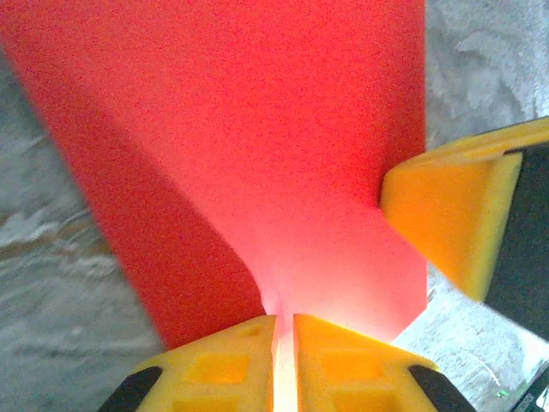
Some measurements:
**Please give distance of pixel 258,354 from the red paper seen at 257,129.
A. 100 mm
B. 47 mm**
B

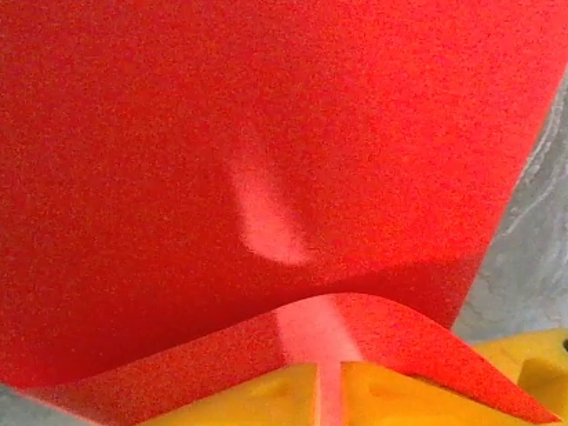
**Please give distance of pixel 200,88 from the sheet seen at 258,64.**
8 mm

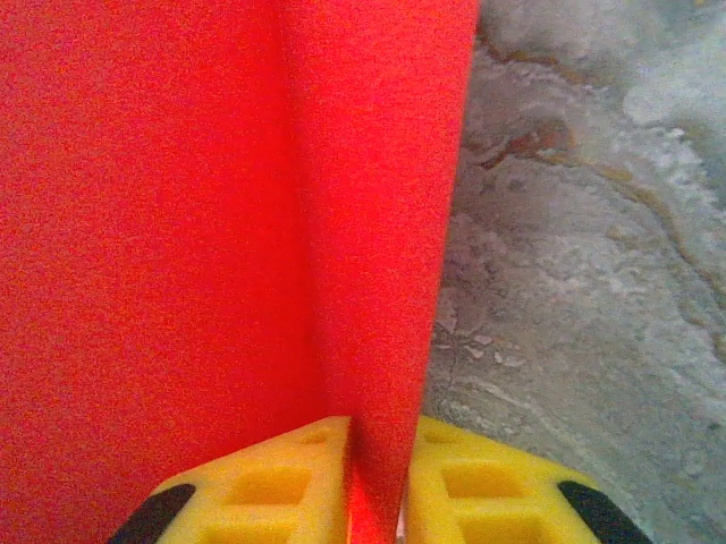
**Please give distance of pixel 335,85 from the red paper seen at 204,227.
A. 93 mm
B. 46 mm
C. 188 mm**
B

